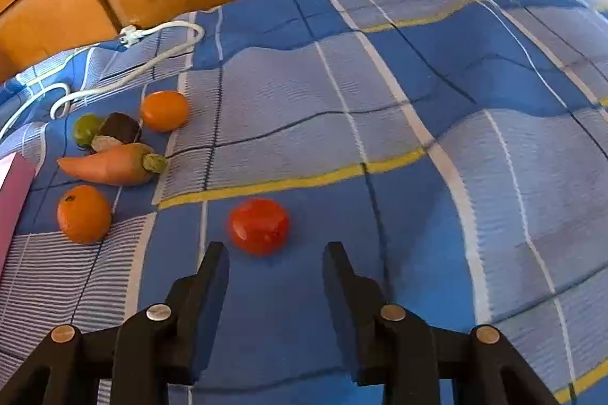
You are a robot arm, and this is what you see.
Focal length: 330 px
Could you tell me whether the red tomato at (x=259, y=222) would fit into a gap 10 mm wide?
Nope.
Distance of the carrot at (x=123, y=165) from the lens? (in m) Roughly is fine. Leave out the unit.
0.21
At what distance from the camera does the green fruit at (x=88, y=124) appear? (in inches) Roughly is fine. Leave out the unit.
10
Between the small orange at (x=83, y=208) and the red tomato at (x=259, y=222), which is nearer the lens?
red tomato
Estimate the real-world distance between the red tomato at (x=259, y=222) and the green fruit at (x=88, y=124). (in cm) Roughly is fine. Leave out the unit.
20
